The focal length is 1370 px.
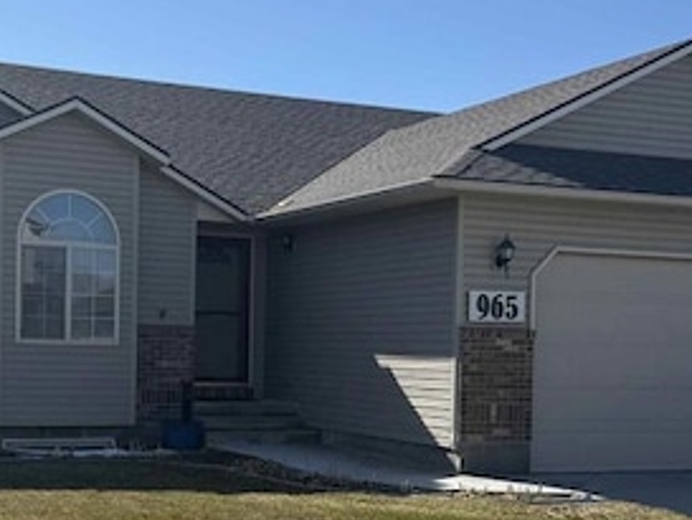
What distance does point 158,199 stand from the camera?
709 inches

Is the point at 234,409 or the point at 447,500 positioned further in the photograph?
the point at 234,409

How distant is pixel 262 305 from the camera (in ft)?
66.5

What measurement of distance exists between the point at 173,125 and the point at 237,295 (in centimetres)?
338

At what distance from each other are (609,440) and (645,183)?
2.95 m

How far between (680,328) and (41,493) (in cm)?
785

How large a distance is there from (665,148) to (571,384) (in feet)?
10.7

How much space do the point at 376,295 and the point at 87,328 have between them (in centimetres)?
368

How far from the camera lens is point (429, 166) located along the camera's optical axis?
15.8 metres

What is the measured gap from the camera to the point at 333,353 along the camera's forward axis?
18.2m

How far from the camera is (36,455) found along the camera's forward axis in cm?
1647

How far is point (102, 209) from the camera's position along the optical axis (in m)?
17.3

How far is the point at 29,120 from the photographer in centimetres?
1667

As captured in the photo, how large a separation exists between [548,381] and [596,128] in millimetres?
3141

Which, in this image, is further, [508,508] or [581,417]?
[581,417]

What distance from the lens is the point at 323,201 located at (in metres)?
17.4

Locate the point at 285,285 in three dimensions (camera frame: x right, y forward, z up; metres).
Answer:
(-0.88, 19.90, -0.37)

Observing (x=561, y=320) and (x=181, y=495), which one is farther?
(x=561, y=320)

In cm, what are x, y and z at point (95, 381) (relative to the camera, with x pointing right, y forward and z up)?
(-318, 1722, -154)

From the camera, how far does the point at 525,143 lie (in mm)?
16034

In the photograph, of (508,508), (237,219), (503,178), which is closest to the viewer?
(508,508)

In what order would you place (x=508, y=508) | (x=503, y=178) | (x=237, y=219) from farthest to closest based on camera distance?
(x=237, y=219) > (x=503, y=178) > (x=508, y=508)

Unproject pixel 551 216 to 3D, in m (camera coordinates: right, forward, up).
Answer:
(2.30, 15.53, 0.48)
